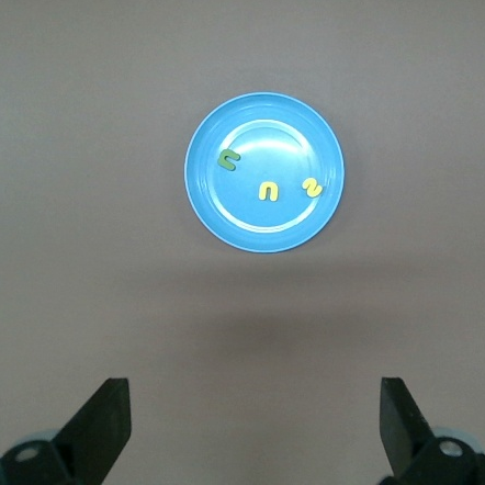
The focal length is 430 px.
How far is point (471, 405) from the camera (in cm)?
58.3
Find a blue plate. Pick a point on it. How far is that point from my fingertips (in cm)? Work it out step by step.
Where the fingertips would meet: pixel (256, 387), depth ≈ 16.4 cm
Blue plate: pixel (263, 164), depth ≈ 54.5 cm
Ahead = object depth − fingertip depth = 54.5 − 16.4 = 38.1 cm
Right of the fingertips ≈ -1.4 cm
Down from the fingertips ≈ -14.2 cm
Distance = √(ahead² + right² + down²) = √(38.1² + (-1.4)² + (-14.2)²) = 40.7 cm
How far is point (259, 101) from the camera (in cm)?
52.6
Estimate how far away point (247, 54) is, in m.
0.53
